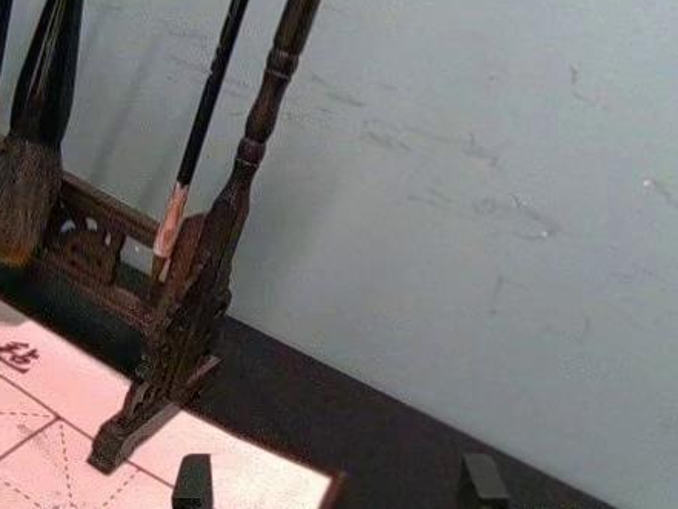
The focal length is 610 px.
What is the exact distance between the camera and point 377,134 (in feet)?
1.297

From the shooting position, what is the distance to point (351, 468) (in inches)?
13.81

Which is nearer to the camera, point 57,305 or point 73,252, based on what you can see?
point 73,252

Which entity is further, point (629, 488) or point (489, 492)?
point (629, 488)

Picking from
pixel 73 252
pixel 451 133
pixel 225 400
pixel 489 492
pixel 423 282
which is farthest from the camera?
pixel 423 282

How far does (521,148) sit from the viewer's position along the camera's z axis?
1.241 ft

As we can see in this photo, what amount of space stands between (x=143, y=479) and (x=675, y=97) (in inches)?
13.94

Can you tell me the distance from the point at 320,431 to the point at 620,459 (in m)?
0.209

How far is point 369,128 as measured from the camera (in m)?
0.395

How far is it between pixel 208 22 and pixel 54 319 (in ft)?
0.707

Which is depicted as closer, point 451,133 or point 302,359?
point 451,133

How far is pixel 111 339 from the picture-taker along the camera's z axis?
36.8cm

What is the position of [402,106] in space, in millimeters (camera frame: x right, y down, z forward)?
(39, -93, 388)

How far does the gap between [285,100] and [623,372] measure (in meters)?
0.284

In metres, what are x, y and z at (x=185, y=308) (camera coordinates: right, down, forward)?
(-0.073, 0.026, 0.281)

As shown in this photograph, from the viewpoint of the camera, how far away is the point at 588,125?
367 millimetres

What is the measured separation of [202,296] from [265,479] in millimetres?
108

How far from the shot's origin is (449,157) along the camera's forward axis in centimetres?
38.9

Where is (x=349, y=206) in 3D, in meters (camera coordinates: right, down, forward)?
(0.007, -0.032, 0.411)

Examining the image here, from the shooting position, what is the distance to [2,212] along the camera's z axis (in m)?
0.288

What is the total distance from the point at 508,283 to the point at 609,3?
0.172m

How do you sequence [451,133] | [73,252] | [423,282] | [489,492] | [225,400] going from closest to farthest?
[489,492], [73,252], [225,400], [451,133], [423,282]

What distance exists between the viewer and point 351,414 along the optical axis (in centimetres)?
39.6
